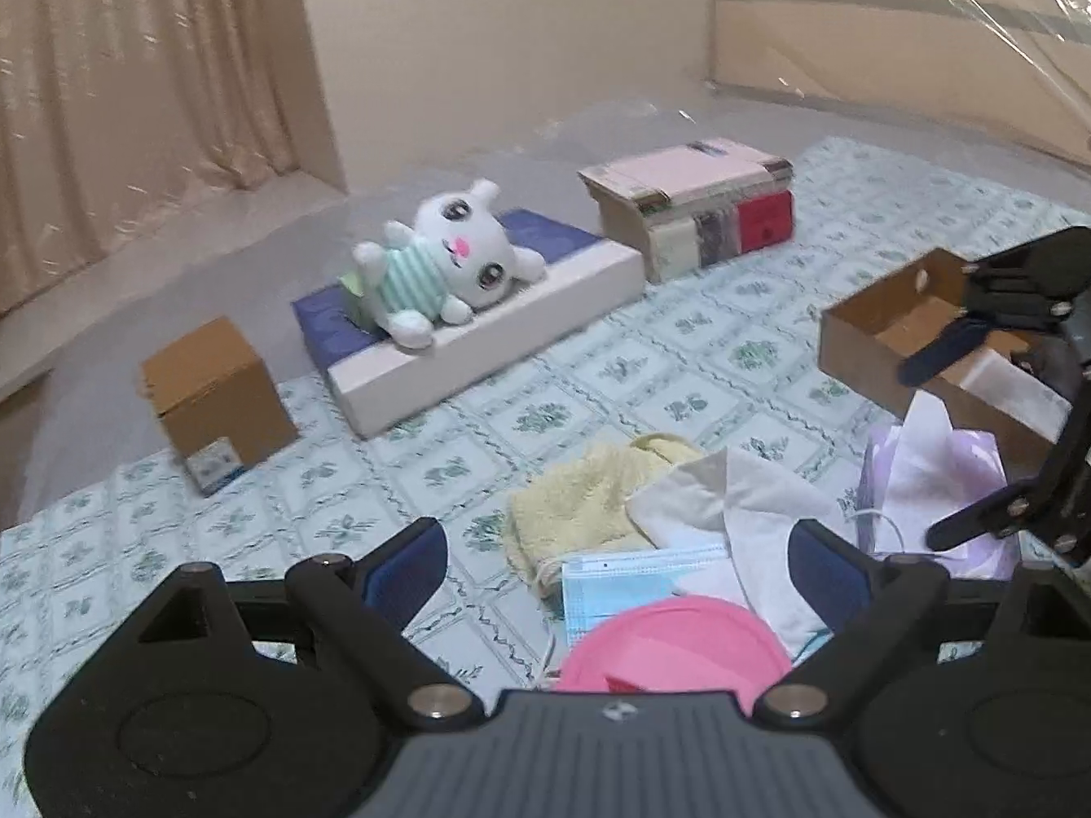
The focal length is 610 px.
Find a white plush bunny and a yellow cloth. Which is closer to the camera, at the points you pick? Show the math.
White plush bunny: at (446, 266), depth: about 54.6 cm
Yellow cloth: at (574, 508), depth: about 36.5 cm
Depths: 36.5 < 54.6
Answer: yellow cloth
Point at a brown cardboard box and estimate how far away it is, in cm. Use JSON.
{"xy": [216, 402], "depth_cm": 46.9}
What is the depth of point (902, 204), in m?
0.859
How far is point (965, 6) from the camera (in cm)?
107.6
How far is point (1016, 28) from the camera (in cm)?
100.1
